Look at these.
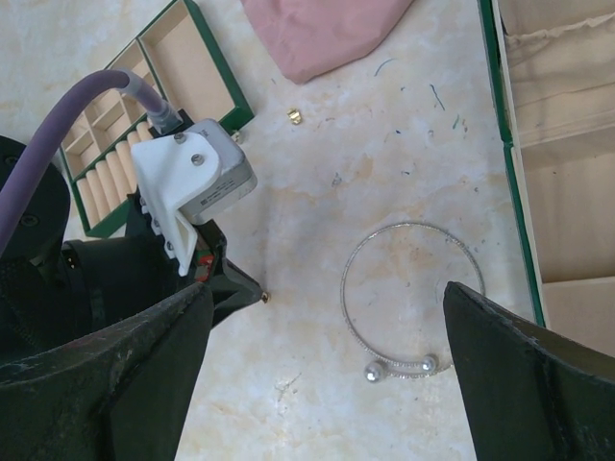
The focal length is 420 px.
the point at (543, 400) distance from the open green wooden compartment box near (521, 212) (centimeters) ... 17.3
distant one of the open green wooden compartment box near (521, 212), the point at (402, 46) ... point at (402, 46)
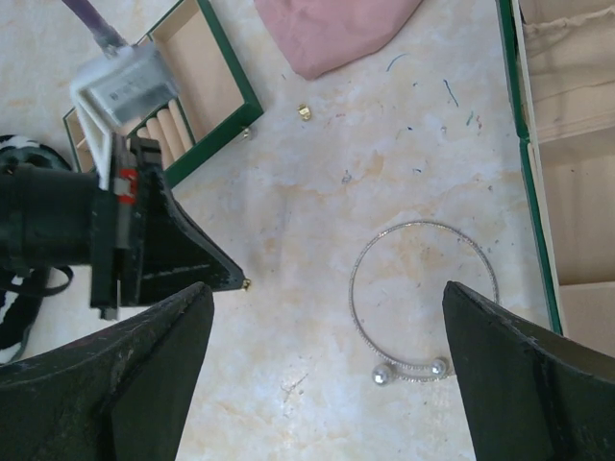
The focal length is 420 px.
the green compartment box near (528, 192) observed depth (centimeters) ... 21.8
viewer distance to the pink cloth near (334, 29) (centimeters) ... 34.2
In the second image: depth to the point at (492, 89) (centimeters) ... 28.7
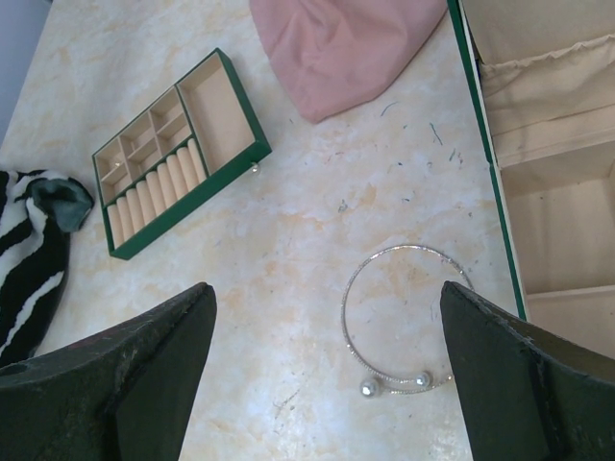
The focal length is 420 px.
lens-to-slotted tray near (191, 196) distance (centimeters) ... 44.1
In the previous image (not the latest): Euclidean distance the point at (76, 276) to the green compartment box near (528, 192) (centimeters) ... 46.9
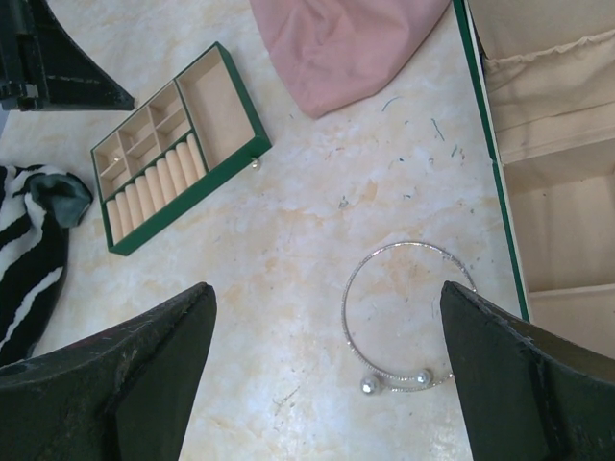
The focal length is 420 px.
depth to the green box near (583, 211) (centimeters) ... 26.4
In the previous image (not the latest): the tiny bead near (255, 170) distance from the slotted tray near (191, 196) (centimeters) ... 7.2
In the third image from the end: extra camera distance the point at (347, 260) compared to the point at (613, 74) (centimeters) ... 13.1
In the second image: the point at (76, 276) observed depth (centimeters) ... 48.3
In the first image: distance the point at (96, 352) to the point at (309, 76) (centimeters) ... 31.5
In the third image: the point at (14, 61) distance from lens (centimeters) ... 77.0
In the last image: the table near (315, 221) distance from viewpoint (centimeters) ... 37.5
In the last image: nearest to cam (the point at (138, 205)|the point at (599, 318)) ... point at (599, 318)
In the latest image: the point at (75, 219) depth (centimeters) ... 53.7
